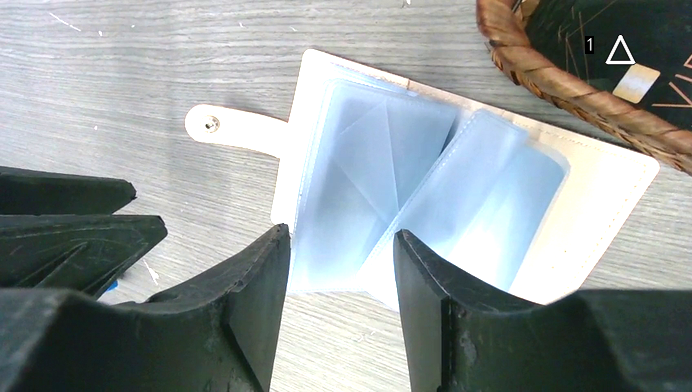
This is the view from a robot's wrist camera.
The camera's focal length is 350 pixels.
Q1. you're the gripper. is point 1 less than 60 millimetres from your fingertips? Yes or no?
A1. no

